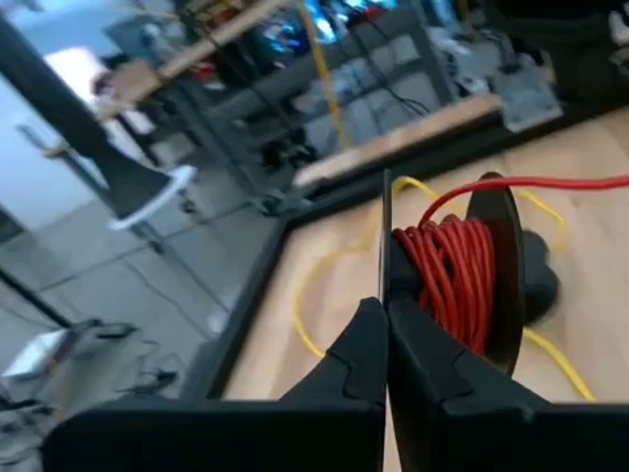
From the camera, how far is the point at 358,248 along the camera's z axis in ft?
1.461

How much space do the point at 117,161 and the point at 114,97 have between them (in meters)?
1.082

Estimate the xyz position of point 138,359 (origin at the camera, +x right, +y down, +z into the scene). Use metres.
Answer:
(-0.842, 0.596, 2.098)

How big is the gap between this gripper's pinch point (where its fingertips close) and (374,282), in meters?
0.282

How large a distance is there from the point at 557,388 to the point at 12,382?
290.7 cm

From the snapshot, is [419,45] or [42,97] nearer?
[42,97]

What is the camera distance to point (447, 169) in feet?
1.508

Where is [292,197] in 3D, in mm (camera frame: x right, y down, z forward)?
(-29, -54, 595)

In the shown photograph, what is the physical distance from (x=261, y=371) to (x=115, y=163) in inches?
58.58

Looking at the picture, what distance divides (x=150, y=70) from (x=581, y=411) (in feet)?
8.548

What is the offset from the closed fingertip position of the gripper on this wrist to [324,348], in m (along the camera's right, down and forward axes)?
(-0.010, 0.074, 0.249)

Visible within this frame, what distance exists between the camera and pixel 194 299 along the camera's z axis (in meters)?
2.304

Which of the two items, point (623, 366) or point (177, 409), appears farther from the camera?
point (623, 366)

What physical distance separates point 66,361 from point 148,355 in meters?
0.813

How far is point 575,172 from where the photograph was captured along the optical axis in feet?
1.140

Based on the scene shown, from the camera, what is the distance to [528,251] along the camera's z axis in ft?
0.869

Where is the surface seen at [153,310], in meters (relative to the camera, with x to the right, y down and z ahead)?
(-0.903, 0.420, 2.473)

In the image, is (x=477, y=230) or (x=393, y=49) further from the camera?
(x=393, y=49)

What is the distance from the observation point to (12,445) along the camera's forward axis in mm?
2078

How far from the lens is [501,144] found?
42.5 cm

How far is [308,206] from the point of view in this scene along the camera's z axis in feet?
1.813

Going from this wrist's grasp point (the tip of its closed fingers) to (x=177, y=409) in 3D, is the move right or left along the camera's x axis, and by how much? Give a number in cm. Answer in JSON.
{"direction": "left", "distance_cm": 3.0}

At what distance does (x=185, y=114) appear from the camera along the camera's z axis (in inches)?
95.10

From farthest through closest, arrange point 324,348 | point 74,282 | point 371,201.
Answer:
point 74,282
point 371,201
point 324,348

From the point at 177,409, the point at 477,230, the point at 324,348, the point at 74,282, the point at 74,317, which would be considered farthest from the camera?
the point at 74,282

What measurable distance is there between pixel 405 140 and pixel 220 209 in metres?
2.819

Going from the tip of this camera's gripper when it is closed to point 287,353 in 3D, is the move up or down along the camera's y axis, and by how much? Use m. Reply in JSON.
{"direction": "down", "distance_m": 0.084}
